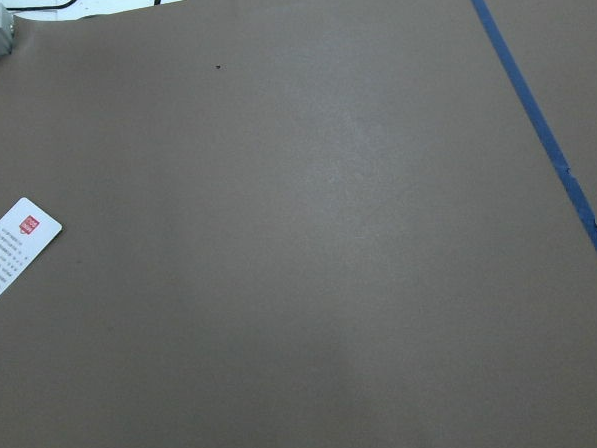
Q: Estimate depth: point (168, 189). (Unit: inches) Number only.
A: 12.4
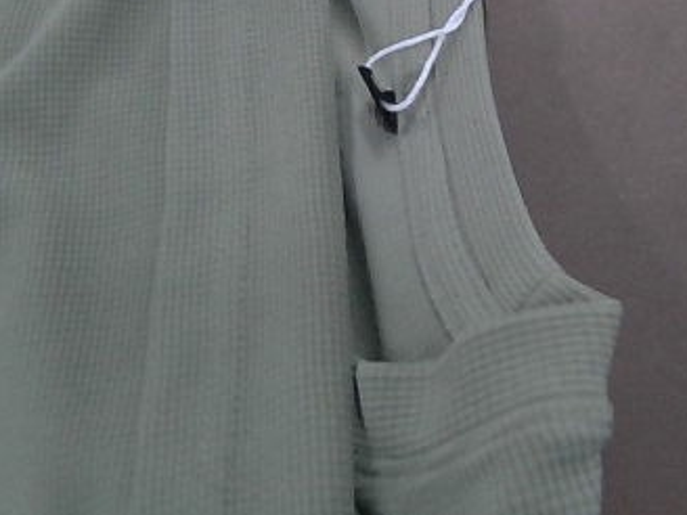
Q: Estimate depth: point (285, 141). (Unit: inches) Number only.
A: 9.6
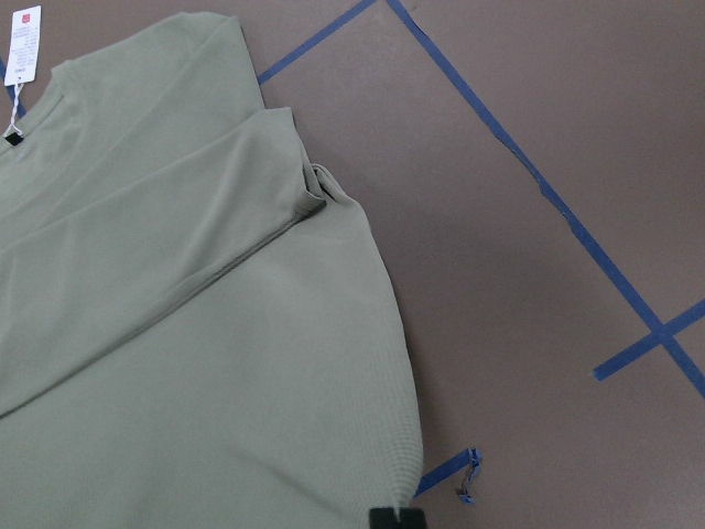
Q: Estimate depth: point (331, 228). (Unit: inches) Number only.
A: 18.0
